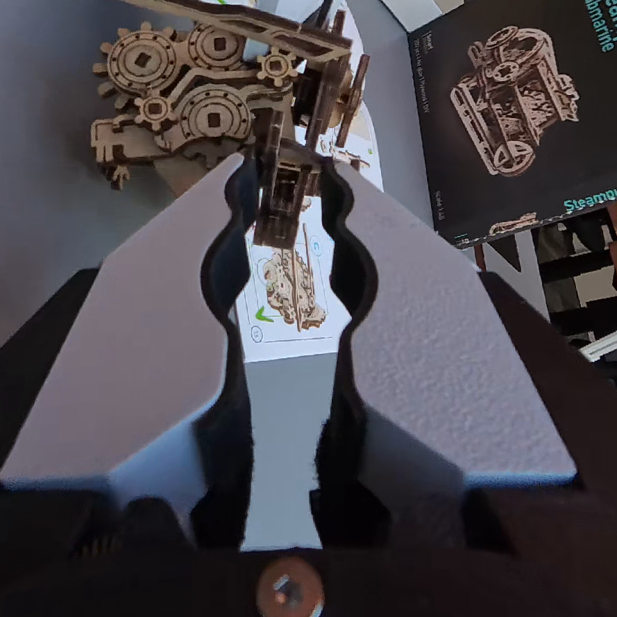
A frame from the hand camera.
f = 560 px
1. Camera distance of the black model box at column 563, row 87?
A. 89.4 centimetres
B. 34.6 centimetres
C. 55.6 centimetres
B
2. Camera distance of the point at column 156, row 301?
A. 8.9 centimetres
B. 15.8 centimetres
A
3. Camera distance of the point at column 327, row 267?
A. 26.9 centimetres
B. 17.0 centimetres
A
